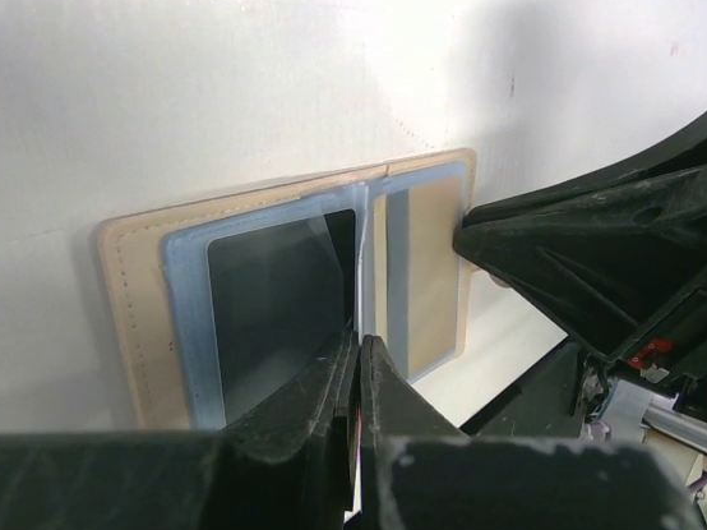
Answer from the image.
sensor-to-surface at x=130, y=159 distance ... 12 centimetres.
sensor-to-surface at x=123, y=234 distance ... 12 centimetres.
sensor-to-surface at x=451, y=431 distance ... 8 centimetres.
